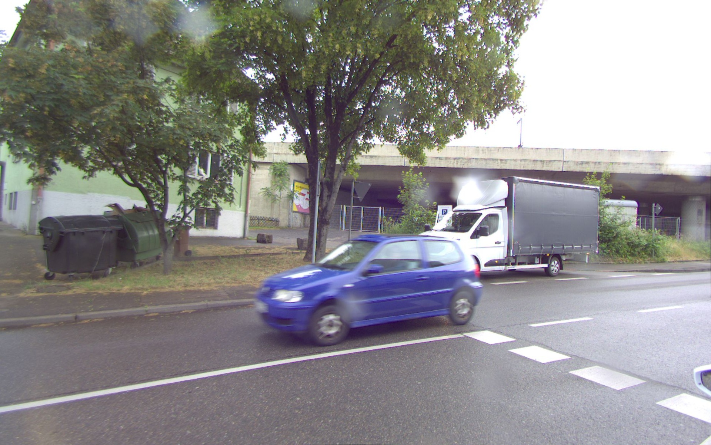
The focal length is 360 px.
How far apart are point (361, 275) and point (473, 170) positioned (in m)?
29.5

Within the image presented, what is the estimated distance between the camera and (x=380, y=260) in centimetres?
541

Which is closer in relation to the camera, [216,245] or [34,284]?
[34,284]

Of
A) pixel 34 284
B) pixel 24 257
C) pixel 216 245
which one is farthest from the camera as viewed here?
pixel 216 245

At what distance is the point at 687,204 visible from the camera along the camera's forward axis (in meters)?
31.0

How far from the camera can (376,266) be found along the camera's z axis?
5.39 meters

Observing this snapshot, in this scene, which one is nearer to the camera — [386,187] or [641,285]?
[641,285]

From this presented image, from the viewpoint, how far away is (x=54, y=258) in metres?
8.03

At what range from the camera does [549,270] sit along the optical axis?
13.2m

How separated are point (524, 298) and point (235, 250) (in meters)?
9.01

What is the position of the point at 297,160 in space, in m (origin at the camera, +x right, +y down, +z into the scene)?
(-5.38, -5.50, 32.40)

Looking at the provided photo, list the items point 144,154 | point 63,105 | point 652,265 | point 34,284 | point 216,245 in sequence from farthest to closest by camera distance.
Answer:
1. point 652,265
2. point 216,245
3. point 144,154
4. point 34,284
5. point 63,105

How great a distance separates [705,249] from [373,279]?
26.8m

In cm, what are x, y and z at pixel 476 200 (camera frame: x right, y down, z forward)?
(392, -79, 1205)

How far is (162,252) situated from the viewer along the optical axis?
9305 millimetres

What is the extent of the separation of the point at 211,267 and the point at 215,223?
26.6 feet

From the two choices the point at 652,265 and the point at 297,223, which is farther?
the point at 297,223

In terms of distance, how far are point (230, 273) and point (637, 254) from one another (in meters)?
19.6

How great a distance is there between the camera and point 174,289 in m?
7.99

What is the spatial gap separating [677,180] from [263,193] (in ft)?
115

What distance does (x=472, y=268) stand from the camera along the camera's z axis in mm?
6090

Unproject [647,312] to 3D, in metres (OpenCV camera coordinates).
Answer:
(5.39, 1.56, 6.78)

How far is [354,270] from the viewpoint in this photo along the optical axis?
17.5 feet
